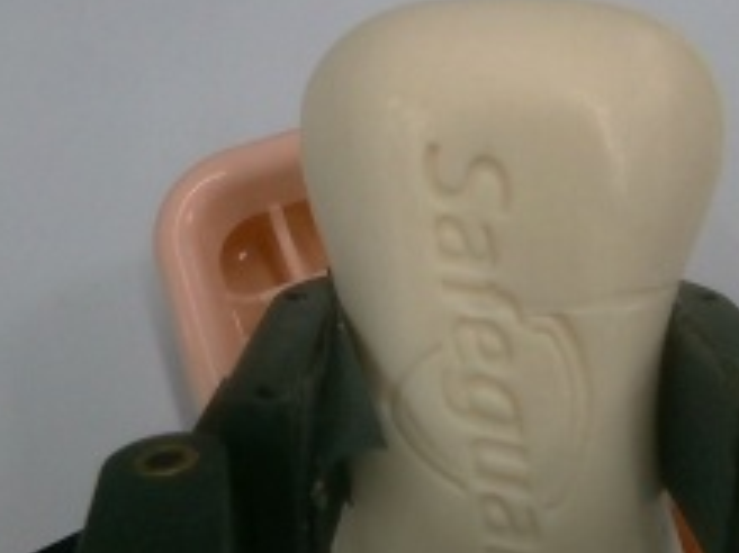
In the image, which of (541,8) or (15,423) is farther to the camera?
(15,423)

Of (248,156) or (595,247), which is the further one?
(248,156)

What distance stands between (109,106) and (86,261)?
0.045 meters

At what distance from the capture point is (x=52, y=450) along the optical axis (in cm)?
16.3

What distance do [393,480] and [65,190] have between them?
136mm

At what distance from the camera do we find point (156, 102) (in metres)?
0.200

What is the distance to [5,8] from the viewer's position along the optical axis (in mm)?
213

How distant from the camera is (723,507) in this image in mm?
72

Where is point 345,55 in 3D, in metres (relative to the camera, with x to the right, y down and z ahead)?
(-0.003, -0.025, 0.085)

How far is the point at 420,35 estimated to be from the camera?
0.269 feet

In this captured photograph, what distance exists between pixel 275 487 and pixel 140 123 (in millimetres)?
148

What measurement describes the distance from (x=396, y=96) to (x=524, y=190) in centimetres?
1.7

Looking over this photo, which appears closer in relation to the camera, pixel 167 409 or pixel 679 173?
pixel 679 173

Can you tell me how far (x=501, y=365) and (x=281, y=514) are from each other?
2.8 cm

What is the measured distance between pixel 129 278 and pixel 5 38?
83 millimetres

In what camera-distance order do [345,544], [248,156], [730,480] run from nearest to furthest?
[730,480] < [345,544] < [248,156]

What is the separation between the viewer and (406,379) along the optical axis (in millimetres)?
84

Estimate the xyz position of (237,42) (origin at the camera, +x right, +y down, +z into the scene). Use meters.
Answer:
(-0.036, -0.065, 0.208)

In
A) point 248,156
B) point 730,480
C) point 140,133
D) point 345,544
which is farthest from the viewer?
point 140,133

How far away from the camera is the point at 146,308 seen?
176 mm

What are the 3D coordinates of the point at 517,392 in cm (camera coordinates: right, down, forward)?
(1.7, 1.3, 8.1)

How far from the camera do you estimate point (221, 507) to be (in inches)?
2.43

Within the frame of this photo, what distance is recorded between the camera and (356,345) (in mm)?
90
